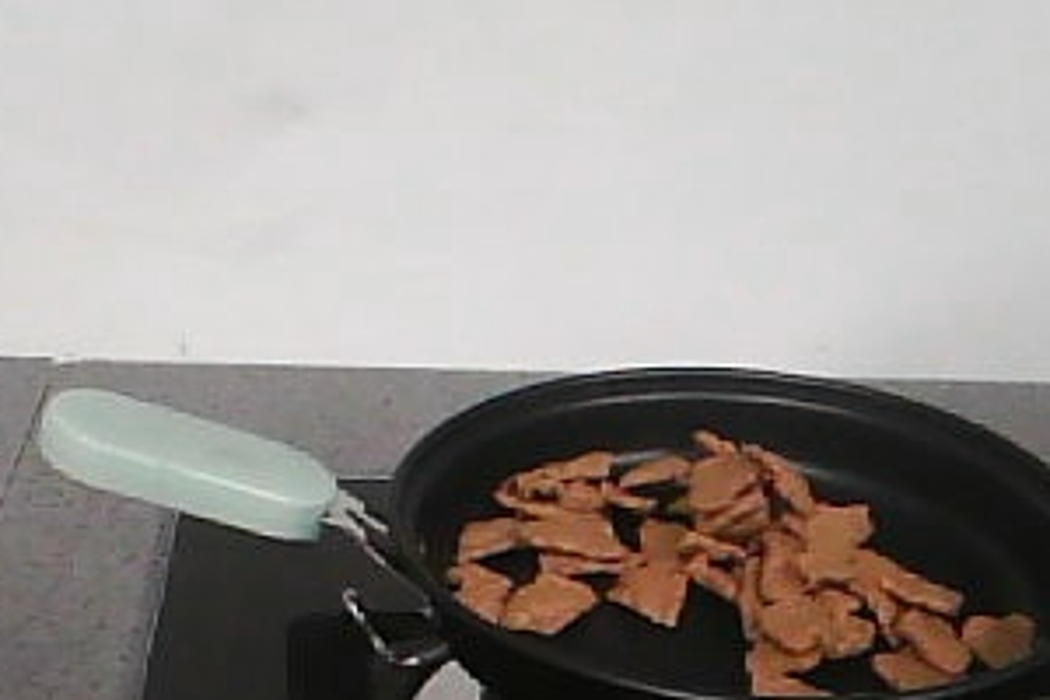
Q1. Sanity check: how long is the pale handle seen at (127, 446) really? No need to be exact. Write numbers in words.
A1. Sixty-three millimetres

Q2. distance from camera to the black frying pan seen at (967, 505)? No need to be exact. Write numbers in words.
A2. Four hundred forty-eight millimetres

Q3. From the camera, how far is the pale handle seen at (127, 446)? No need to be exact. Write numbers in words.
A3. Three hundred sixty-three millimetres

